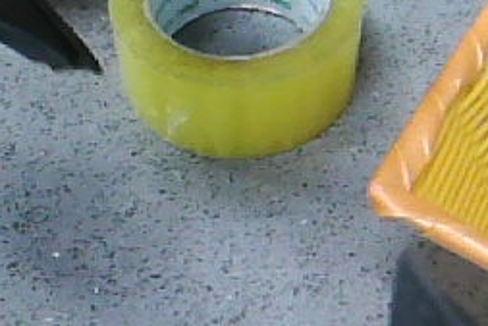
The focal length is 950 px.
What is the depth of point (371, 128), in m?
0.419
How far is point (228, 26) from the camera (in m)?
0.466
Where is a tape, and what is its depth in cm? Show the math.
Location: (253, 105)
Edge pixels: (114, 34), (359, 34)
Size in pixels = 359 - 114 = 245 px
Actual size: about 10.2 cm
Depth = focal length * actual size / size in pixels = 950 * 10.2 / 245 = 39.6 cm
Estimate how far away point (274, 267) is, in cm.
37.7
